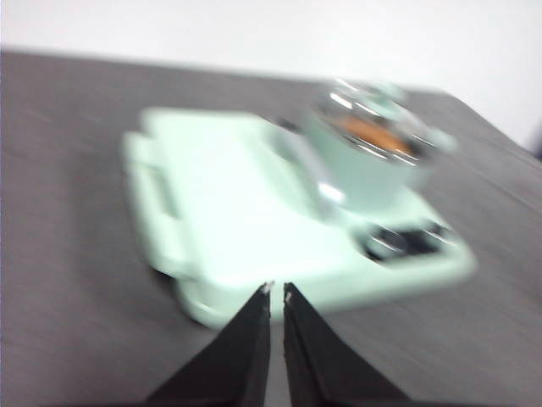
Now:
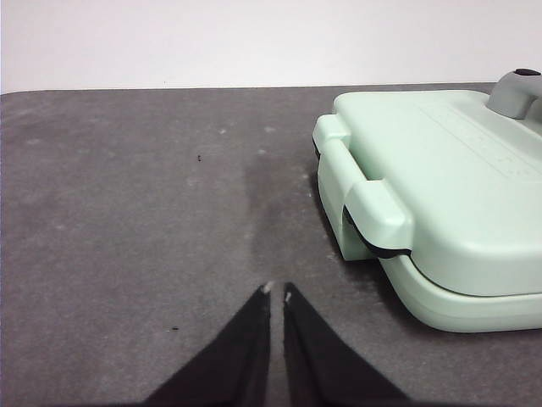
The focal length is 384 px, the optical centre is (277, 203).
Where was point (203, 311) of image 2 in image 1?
[21, 322]
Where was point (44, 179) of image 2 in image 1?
out of view
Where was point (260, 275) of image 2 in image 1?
[75, 285]
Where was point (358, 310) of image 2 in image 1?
[154, 311]
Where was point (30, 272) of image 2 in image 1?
out of view
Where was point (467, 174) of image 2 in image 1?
[234, 218]
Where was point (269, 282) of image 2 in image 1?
[83, 292]
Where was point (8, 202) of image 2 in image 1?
out of view
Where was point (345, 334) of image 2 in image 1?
[140, 331]
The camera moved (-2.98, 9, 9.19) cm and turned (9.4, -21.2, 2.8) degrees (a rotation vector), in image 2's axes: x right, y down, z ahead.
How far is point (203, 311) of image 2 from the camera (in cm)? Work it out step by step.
Match in image 1: (21, 322)
Lens distortion: small
With the camera's turn undone = (21, 322) rotated by (-9.4, 21.2, -2.8) degrees = (189, 380)
Parallax in y = 380 − 311 = 69 px
Pixels from centre = 380 − 203 = 177 px
Depth = (focal length × move down − pixels from centre × move ahead) ÷ parallax = (384 × 9 − 177 × 9.19) ÷ 69 = (3456 − 1626.63) ÷ 69 = 1829.37 ÷ 69 = 26.5 cm
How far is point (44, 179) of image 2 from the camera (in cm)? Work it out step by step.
Match in image 1: out of view, so can't triangulate
Estimated depth ≈ 40.7 cm
